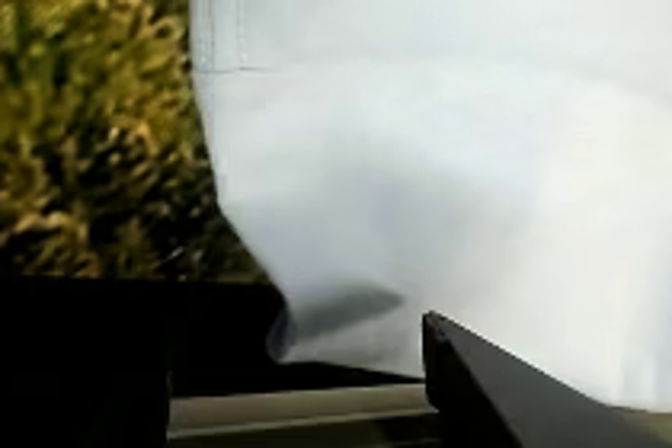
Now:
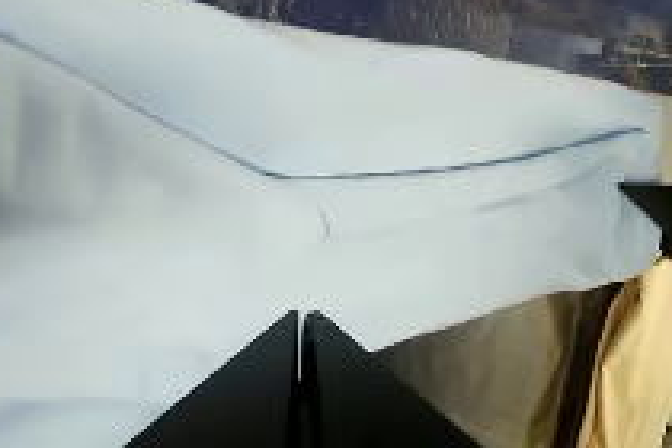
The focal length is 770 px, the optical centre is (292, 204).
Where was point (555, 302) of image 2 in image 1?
out of view
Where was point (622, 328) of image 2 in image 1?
out of view
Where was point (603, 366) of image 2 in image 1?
out of view
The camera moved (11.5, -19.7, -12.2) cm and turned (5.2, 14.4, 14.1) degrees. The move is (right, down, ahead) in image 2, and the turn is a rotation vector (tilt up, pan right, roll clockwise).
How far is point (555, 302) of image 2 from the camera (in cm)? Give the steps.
Same point in image 1: out of view, so can't triangulate
Depth ≈ 73.9 cm
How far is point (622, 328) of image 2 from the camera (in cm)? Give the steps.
Same point in image 1: out of view, so can't triangulate
Depth ≈ 75.8 cm
